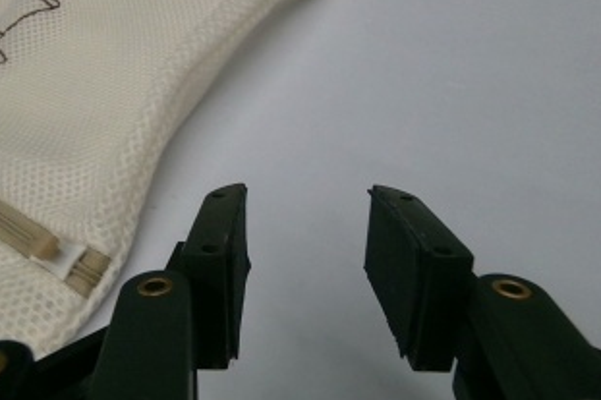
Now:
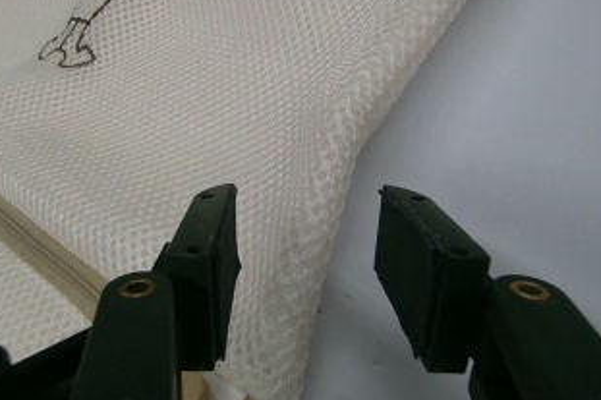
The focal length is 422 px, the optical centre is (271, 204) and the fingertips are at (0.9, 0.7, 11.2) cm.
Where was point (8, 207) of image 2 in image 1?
out of view
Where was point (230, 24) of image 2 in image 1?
[117, 35]
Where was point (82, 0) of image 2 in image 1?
out of view
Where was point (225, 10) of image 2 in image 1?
[113, 26]
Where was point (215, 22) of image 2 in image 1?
[105, 34]
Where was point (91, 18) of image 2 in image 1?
[6, 31]
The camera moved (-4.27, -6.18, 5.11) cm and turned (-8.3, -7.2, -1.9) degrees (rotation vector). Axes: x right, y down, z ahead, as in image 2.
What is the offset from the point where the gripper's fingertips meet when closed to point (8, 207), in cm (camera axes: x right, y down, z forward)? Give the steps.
In image 1: out of view, so can't triangulate
Depth by eye ≈ 18.1 cm
Right of the camera = (x − centre x) × depth / focal length = (8 − 271) × 18.1 / 422 = -11.3 cm
Down from the camera = (y − centre y) × depth / focal length = (207 − 204) × 18.1 / 422 = 0.1 cm
Offset = (right, down, depth) − fingertips = (-11.3, 0.1, 18.1) − (0.9, 0.7, 11.2) = (-12.2, -0.6, 6.9) cm
Would closing now pinch that exact spot? no
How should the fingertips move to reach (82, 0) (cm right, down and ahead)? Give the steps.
In image 1: out of view, so can't triangulate
Depth by eye ≈ 23.8 cm
Right of the camera ≈ -10.8 cm
Down from the camera ≈ -11.6 cm
Offset = (right, down, depth) − fingertips = (-10.8, -11.6, 23.8) − (0.9, 0.7, 11.2) = (-11.7, -12.3, 12.6) cm
Would closing now pinch that exact spot? no
